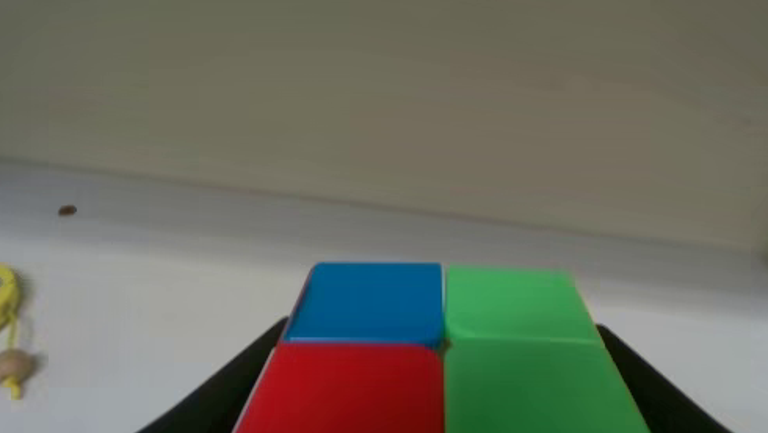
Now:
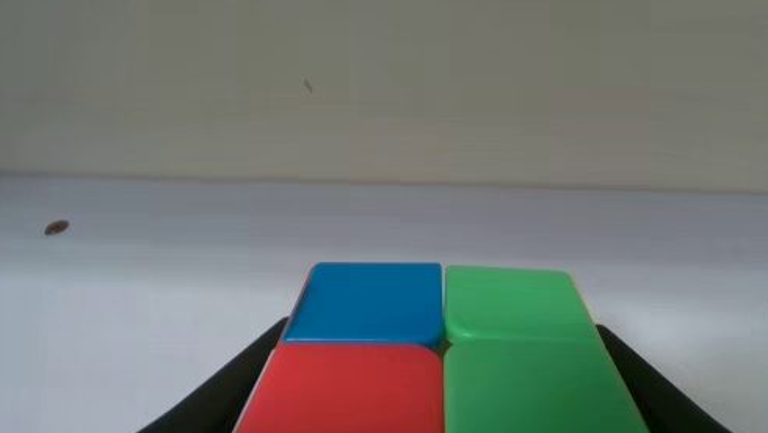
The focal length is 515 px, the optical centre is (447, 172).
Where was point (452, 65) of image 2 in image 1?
[374, 123]
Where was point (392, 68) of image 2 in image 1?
[331, 120]
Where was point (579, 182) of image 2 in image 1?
[450, 210]
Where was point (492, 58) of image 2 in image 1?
[402, 123]
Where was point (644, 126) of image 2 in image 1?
[496, 177]
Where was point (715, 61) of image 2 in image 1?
[541, 143]
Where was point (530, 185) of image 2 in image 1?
[417, 209]
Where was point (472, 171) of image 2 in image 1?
[378, 196]
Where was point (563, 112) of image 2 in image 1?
[445, 162]
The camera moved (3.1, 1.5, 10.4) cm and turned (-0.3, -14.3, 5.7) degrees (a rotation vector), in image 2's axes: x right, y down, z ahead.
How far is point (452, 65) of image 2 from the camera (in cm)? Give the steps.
Same point in image 1: (374, 123)
Lens distortion: small
Without the rotation = (374, 123) rotated by (0.3, 14.3, -5.7) degrees = (498, 122)
Disparity in y = 122 - 65 = 57 px
Pixels from centre = 122 - 172 = -50 px
Depth = (focal length * move down - pixels from centre * move ahead) / disparity = (515 * 1.5 - (-50) * 10.4) / 57 = (772.5 - (-520)) / 57 = 1292.5 / 57 = 22.7 cm
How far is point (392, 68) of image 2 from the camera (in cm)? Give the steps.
Same point in image 1: (331, 120)
Lens distortion: small
Without the rotation = (331, 120) rotated by (0.3, 14.3, -5.7) degrees = (457, 124)
Disparity in x = 457 - 392 = 65 px
Pixels from centre = 457 - 447 = 10 px
Depth = (focal length * move right - pixels from centre * move ahead) / disparity = (515 * 3.1 - 10 * 10.4) / 65 = (1596.5 - 104) / 65 = 1492.5 / 65 = 23.0 cm
